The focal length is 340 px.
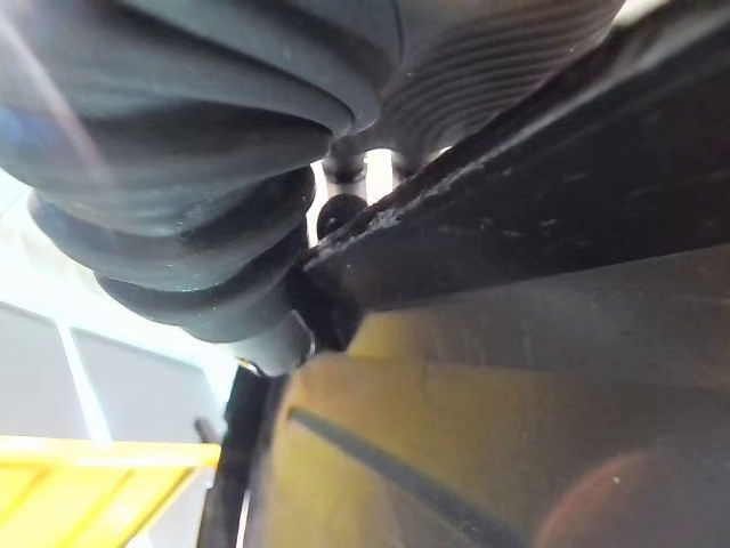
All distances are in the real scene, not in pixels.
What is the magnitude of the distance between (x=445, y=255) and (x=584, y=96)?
0.029 m

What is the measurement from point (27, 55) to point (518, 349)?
72 mm

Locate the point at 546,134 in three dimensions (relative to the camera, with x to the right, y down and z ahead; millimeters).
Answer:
(20, -16, 37)

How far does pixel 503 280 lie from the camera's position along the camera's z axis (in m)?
0.055

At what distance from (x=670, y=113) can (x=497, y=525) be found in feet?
0.182

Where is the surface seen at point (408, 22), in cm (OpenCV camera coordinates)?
(0.6, -3.2, 4.1)

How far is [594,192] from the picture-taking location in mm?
39

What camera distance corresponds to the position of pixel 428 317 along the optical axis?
0.233 feet

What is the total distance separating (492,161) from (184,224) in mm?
50

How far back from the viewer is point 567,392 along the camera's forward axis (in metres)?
0.045

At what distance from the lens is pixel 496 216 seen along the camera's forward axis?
47mm

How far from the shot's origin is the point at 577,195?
0.040m

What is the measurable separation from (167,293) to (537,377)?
0.211 feet

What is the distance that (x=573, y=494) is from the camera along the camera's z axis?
1.65 inches

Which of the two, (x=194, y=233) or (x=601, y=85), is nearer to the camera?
(x=601, y=85)

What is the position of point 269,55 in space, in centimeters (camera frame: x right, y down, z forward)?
(-1.1, -3.0, 4.4)

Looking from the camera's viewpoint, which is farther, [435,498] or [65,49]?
[435,498]

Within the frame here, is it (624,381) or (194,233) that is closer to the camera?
(624,381)

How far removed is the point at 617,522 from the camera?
38mm

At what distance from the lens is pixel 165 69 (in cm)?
4.3
